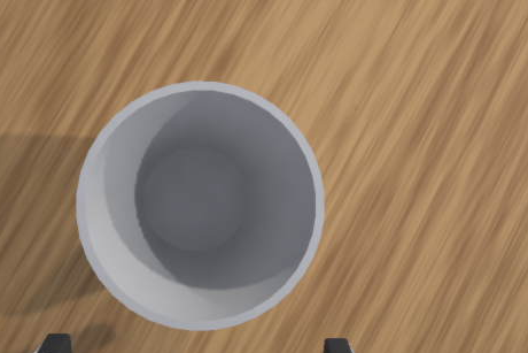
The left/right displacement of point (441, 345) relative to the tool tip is 12 cm right.
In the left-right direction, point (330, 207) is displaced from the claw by 6 cm right.
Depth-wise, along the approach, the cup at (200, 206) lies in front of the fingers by 8 cm.
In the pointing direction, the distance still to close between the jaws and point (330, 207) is 9 cm.
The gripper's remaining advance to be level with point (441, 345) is 8 cm.
